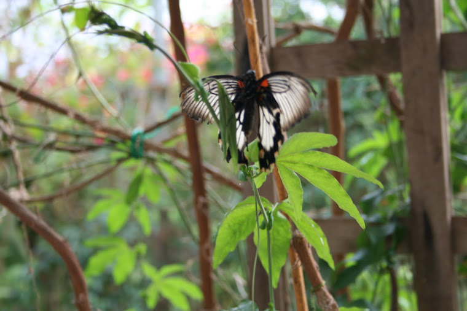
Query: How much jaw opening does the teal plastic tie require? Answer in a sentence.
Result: To fit around the teal plastic tie, the fingers should spread 1.4 cm.
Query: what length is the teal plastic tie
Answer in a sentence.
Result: End to end, the teal plastic tie spans about 3.6 cm.
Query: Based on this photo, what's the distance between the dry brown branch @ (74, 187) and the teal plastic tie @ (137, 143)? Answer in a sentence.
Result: From the dry brown branch @ (74, 187) to the teal plastic tie @ (137, 143) it is 9.8 cm.
